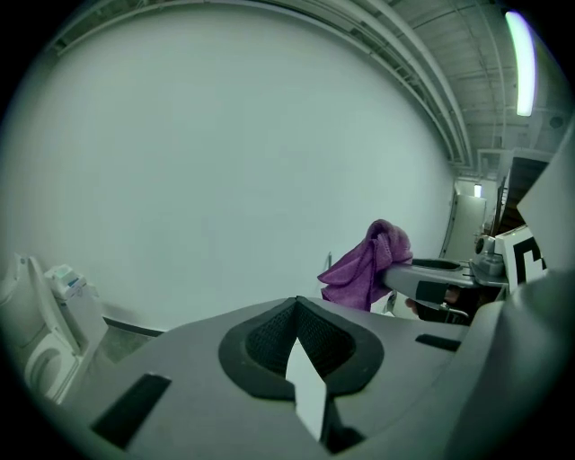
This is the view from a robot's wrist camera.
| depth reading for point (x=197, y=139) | 0.520 metres. |
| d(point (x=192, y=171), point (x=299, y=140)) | 0.594 metres. |
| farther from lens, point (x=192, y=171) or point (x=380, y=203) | Point (x=380, y=203). |
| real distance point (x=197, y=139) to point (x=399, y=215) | 1.684 metres. |
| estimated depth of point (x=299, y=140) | 0.688 metres. |
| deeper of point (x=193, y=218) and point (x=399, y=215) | Point (x=399, y=215). |
